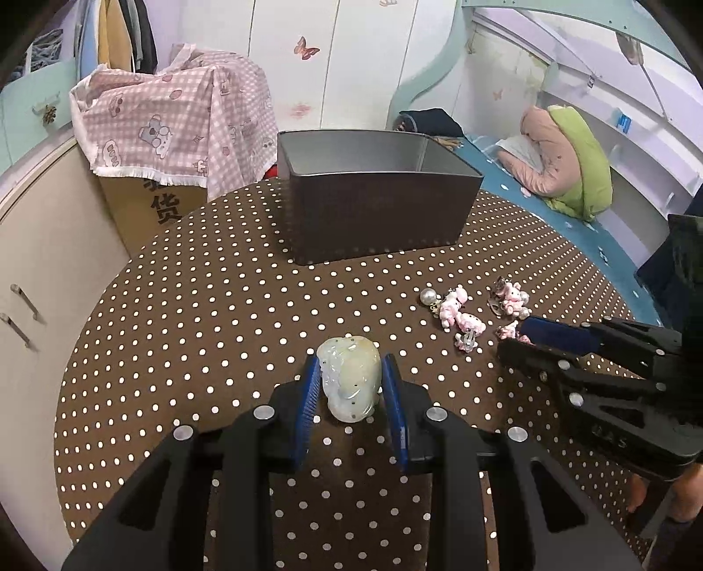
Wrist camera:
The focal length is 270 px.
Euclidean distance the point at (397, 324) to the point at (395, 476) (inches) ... 3.5
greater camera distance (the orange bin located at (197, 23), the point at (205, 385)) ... Orange bin not visible.
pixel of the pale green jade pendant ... (349, 378)
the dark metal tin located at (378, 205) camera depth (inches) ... 6.6
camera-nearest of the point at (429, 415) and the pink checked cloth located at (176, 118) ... point at (429, 415)
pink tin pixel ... No pink tin in view.
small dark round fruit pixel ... Not in the image.
